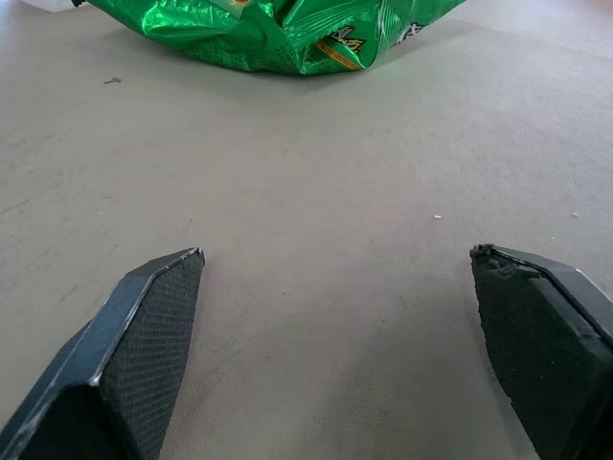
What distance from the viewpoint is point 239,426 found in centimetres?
8.1

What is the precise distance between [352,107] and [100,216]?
0.120 m

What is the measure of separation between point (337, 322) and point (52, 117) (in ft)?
0.526

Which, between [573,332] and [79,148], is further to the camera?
[79,148]

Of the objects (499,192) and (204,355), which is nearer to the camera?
(204,355)

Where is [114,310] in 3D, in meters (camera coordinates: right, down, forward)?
(-0.032, 0.014, 0.065)

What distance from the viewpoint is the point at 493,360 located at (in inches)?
3.39

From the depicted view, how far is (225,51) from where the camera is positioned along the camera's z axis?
7.91 inches

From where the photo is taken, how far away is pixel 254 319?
9.9 cm

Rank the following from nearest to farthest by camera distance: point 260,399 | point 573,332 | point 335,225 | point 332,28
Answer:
1. point 573,332
2. point 260,399
3. point 335,225
4. point 332,28

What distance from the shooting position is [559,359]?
64mm

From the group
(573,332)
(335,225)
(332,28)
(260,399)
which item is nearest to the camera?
(573,332)

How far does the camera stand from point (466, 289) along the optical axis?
0.106 m

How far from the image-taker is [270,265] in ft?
0.363

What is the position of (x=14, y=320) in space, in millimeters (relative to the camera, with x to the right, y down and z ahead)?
(-73, 23, 95)

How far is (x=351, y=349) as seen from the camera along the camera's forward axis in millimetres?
93

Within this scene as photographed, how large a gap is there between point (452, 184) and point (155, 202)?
10.6cm

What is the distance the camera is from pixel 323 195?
0.133 metres

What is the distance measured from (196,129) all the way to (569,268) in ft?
0.469

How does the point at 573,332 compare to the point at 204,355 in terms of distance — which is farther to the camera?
the point at 204,355

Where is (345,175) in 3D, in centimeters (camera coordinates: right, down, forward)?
(1.6, -2.0, 14.2)

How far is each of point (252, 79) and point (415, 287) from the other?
149 mm

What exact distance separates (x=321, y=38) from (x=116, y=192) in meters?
0.122
